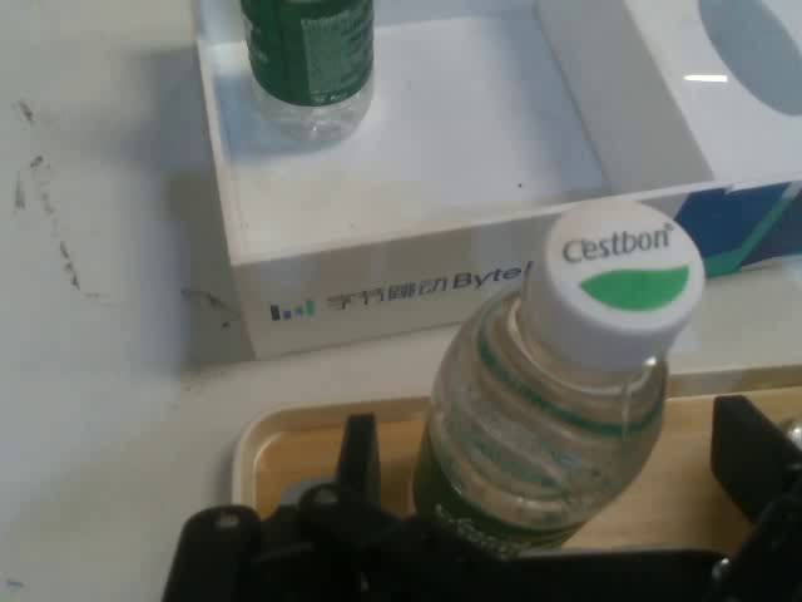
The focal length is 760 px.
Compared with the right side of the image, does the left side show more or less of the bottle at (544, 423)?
less

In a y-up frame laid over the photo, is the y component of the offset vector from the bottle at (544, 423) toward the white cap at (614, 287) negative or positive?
positive

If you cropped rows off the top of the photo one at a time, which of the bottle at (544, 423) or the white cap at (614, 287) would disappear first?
the white cap

